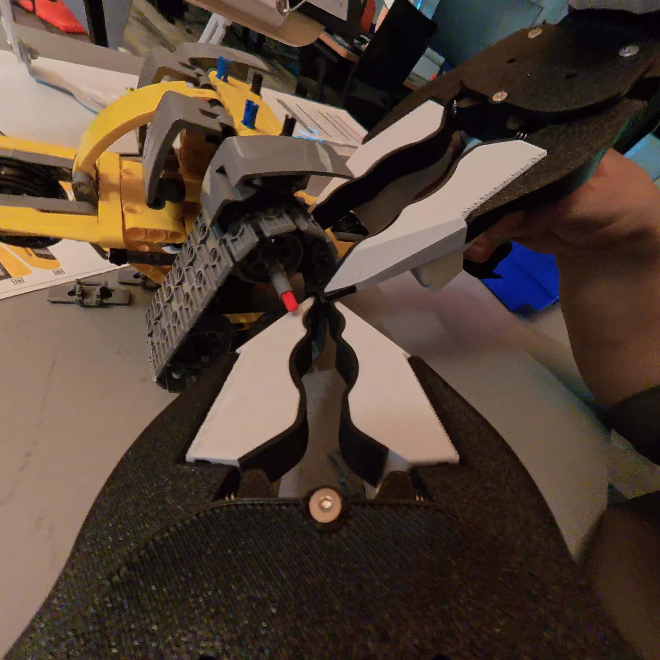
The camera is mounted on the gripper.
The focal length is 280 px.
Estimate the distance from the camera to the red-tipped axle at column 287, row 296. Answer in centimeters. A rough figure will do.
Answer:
11 cm.
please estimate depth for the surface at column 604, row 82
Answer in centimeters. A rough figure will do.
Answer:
10 cm.
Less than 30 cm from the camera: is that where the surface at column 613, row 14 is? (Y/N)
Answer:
Y.
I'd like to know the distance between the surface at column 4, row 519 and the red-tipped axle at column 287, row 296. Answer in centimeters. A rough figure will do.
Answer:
14 cm.
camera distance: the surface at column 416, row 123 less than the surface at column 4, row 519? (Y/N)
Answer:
N.
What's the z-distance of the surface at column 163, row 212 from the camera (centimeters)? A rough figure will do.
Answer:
13 cm.
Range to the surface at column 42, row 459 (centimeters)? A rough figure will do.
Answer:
12 cm.
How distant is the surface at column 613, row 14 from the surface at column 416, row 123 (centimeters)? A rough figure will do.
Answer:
8 cm.
